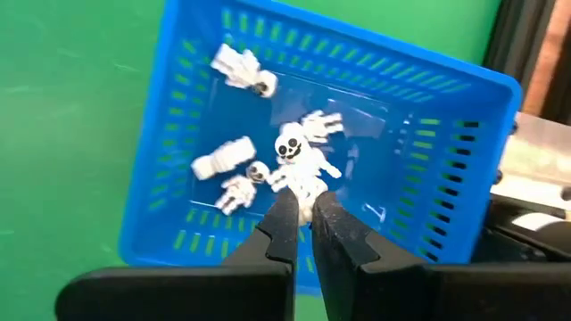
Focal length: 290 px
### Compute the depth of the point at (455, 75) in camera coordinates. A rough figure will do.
5 in

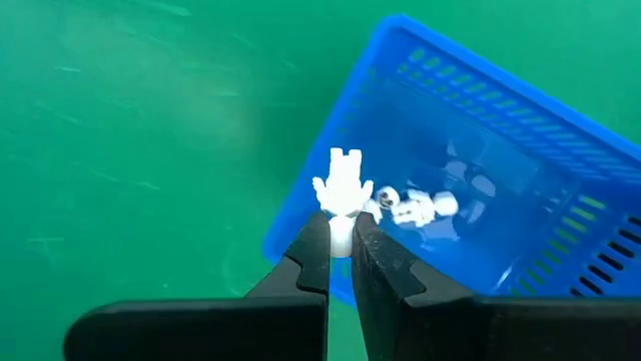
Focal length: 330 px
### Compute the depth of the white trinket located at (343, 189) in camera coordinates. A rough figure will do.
4 in

